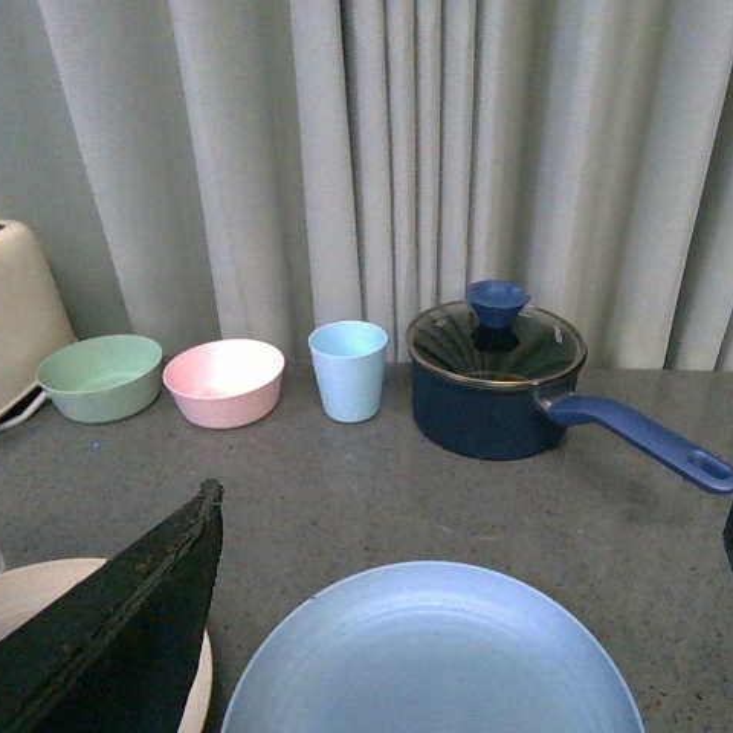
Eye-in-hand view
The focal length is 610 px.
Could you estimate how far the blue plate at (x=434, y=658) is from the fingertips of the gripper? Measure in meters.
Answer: Approx. 0.322 m.
